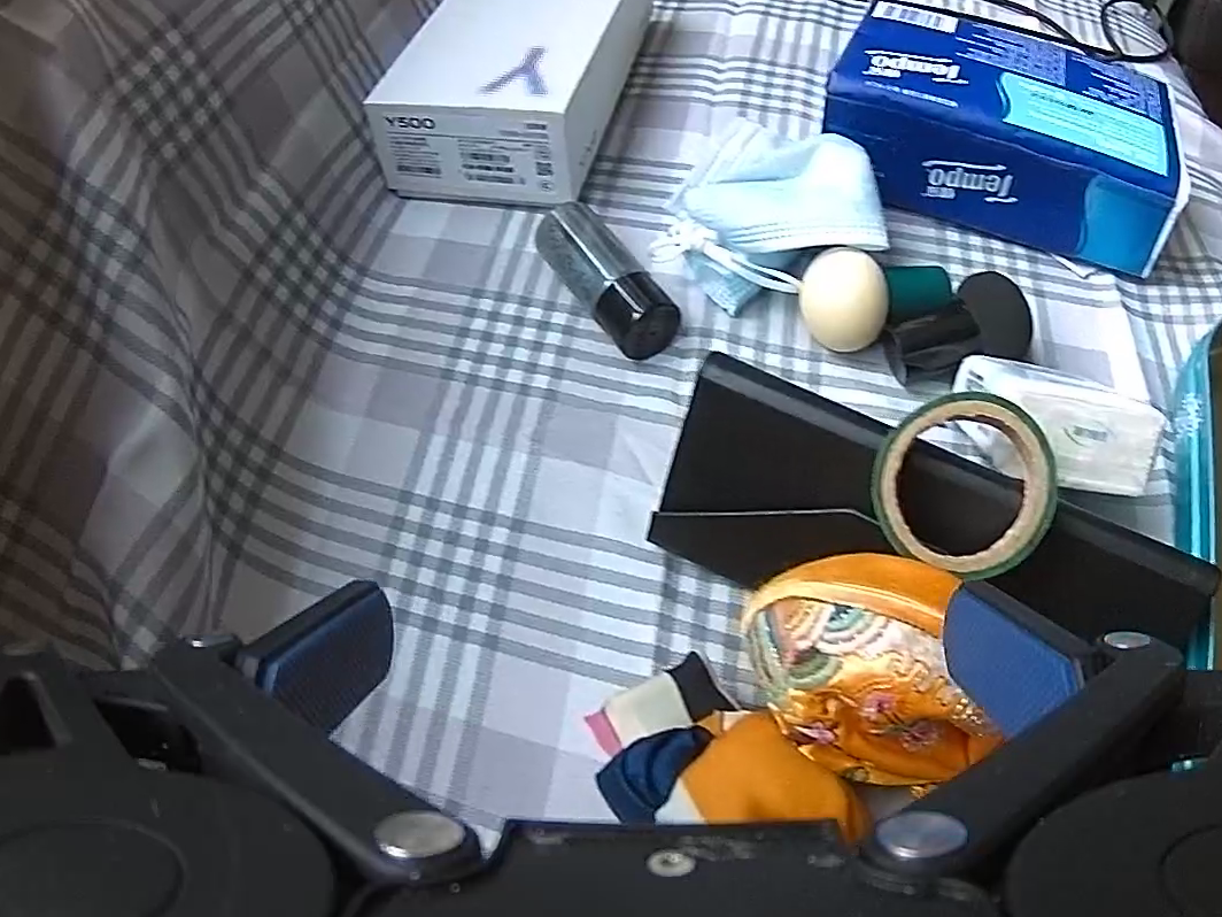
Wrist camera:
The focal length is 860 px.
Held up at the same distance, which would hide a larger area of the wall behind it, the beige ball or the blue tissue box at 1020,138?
the blue tissue box
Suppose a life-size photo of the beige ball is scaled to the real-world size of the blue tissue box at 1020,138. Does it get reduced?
no
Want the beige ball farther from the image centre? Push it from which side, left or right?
left
